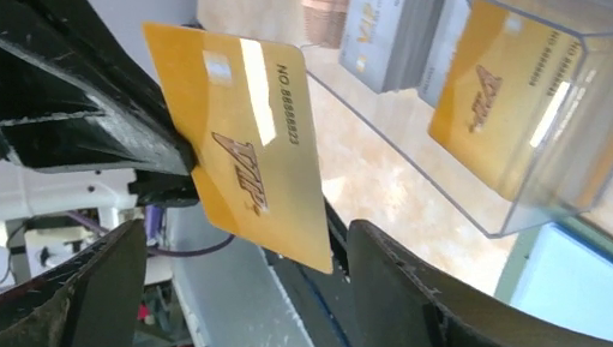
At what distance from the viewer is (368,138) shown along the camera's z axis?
0.419 m

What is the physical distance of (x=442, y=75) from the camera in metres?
0.326

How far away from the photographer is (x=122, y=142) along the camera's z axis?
0.578 ft

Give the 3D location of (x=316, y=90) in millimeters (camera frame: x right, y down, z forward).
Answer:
(8, -77, 482)

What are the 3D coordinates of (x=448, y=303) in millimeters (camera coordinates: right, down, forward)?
(24, 22, 91)

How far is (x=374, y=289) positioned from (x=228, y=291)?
0.702 metres

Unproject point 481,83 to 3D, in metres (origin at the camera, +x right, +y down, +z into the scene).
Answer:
(0.085, -0.044, 0.260)

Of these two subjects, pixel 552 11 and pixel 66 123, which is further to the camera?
pixel 552 11

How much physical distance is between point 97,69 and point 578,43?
185mm

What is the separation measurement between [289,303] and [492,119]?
0.387m

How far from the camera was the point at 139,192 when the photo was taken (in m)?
0.568

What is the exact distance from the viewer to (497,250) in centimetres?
32.0

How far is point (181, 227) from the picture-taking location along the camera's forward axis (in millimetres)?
989

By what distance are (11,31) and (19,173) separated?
1.301ft

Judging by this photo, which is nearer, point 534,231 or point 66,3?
point 66,3

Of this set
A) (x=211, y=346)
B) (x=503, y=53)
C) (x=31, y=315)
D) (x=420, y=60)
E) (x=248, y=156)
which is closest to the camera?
(x=31, y=315)

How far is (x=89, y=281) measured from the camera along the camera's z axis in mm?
94

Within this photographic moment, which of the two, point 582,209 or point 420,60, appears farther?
point 420,60

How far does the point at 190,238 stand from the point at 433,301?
897 mm

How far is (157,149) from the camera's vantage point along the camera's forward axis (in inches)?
6.66

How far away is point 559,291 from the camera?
0.275 meters

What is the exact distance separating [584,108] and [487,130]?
4.6 cm

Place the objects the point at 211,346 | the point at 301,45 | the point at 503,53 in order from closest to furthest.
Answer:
the point at 503,53 < the point at 301,45 < the point at 211,346
